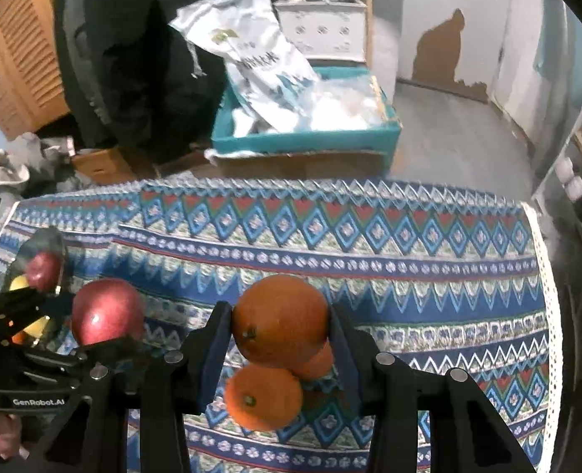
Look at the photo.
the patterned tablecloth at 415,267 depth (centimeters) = 27
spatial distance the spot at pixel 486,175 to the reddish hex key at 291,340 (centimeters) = not in this picture
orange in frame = yes
